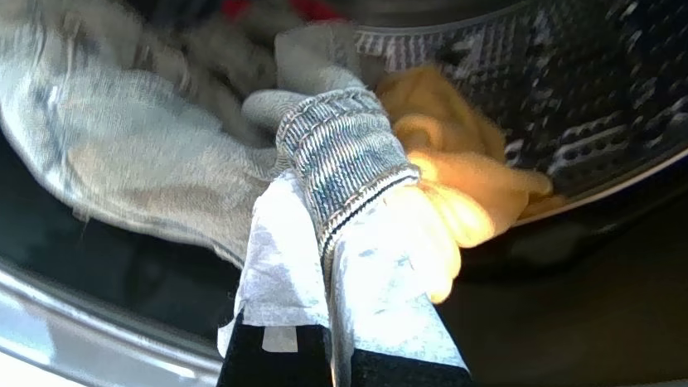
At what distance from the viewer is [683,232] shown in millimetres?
249

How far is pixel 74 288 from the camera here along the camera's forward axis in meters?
0.29

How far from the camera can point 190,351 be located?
1.050ft

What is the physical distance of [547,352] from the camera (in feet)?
0.88

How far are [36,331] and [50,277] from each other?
0.204 ft

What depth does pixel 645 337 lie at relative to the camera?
23.9 centimetres

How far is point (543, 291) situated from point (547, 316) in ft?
0.05

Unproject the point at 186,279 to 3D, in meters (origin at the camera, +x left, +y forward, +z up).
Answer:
(0.098, 0.322, -0.053)

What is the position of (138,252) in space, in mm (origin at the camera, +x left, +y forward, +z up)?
(126, 316, -36)

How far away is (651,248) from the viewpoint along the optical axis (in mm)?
258

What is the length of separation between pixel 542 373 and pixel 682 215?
0.09 m

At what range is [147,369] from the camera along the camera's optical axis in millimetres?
333

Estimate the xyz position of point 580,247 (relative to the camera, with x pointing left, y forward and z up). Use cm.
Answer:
(-11.9, 28.9, -2.8)

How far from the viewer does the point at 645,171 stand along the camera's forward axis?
0.28 meters

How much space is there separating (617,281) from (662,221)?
0.108ft

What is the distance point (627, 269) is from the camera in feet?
0.86
